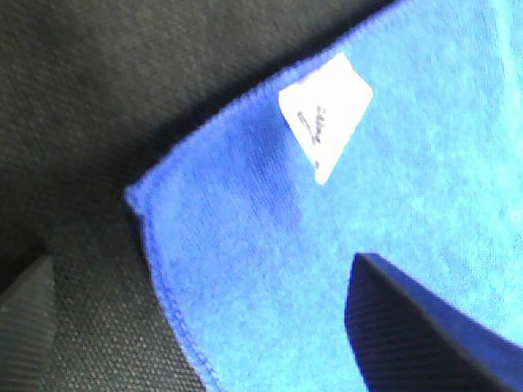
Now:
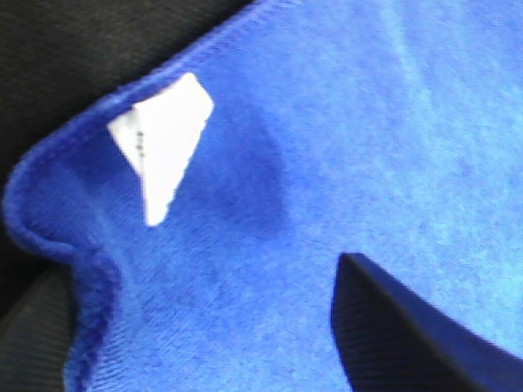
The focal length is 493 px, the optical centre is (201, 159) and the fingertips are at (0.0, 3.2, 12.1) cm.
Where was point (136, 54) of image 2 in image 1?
[300, 34]
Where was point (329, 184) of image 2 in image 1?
[433, 165]
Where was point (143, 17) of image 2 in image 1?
[309, 3]
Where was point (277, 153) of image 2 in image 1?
[396, 132]
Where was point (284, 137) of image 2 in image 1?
[404, 119]
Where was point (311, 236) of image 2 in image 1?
[413, 208]
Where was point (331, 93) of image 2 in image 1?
[446, 85]
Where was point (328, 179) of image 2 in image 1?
[433, 160]
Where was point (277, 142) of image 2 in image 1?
[397, 122]
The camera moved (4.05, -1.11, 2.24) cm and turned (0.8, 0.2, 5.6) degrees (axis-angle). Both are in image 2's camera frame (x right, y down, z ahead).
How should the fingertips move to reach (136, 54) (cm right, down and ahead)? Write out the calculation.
In image 1: (300, 34)
Lens distortion: small
Without the rotation = (300, 34) rotated by (-0.8, -0.2, -5.6) degrees = (286, 32)
Shift in x = 286 - 136 = 150 px
Pixels from centre = 286 - 201 = 85 px
Depth = (focal length * move right - pixels from centre * move ahead) / shift = (493 * 4.05 - 85 * 2.24) / 150 = (1996.65 - 190.4) / 150 = 1806.25 / 150 = 12.0 cm
Right of the camera = (x - centre x) * depth / focal length = (136 - 201) * 12.0 / 493 = -1.6 cm
Down from the camera = (y - centre y) * depth / focal length = (54 - 159) * 12.0 / 493 = -2.6 cm
From the fingertips = (right, down, depth) - fingertips = (-1.6, -2.6, 12.0) - (0.0, 3.2, 12.1) = (-1.6, -5.8, -0.1) cm
Would closing now pinch that exact spot? no
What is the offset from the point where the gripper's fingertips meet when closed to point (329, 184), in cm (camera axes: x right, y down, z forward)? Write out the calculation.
In image 1: (433, 165)
Lens distortion: small
Without the rotation = (433, 165) rotated by (-0.8, -0.2, -5.6) degrees = (431, 149)
Shift in x = 431 - 329 = 102 px
Pixels from centre = 431 - 201 = 230 px
Depth = (focal length * move right - pixels from centre * move ahead) / shift = (493 * 4.05 - 230 * 2.24) / 102 = (1996.65 - 515.2) / 102 = 1481.45 / 102 = 14.5 cm
Right of the camera = (x - centre x) * depth / focal length = (329 - 201) * 14.5 / 493 = 3.8 cm
Down from the camera = (y - centre y) * depth / focal length = (184 - 159) * 14.5 / 493 = 0.7 cm
From the fingertips = (right, down, depth) - fingertips = (3.8, 0.7, 14.5) - (0.0, 3.2, 12.1) = (3.8, -2.5, 2.4) cm
Would closing now pinch that exact spot? no
